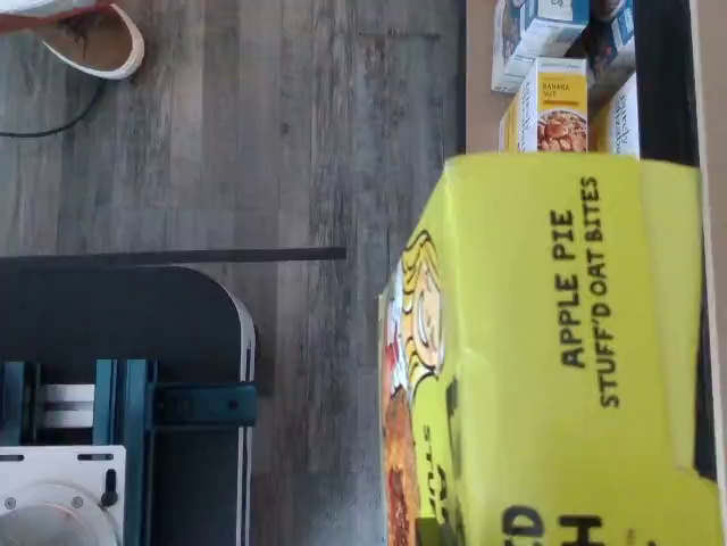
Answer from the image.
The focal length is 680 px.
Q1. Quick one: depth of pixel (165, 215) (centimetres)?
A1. That's 104.2 cm.

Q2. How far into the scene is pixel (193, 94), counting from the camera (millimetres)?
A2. 1077 mm, roughly.

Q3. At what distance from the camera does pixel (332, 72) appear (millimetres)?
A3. It's about 1088 mm away.

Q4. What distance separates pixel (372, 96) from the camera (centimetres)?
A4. Estimated at 108.3 cm.

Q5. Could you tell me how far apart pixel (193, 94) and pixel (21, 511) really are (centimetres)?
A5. It's about 70.5 cm.

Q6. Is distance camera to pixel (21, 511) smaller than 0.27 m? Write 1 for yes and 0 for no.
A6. 0

